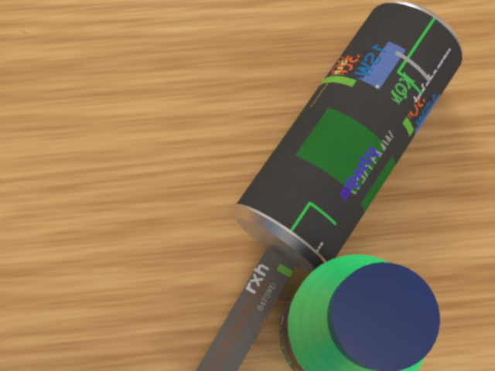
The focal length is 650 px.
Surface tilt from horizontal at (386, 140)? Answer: about 38 degrees
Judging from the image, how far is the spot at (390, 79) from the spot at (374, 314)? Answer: about 5.9 in
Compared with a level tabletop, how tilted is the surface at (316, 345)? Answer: about 69 degrees
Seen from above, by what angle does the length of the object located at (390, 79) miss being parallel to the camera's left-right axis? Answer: about 56 degrees
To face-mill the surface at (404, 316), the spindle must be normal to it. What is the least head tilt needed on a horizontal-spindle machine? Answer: about 90 degrees
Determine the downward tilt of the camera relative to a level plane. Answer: about 75 degrees
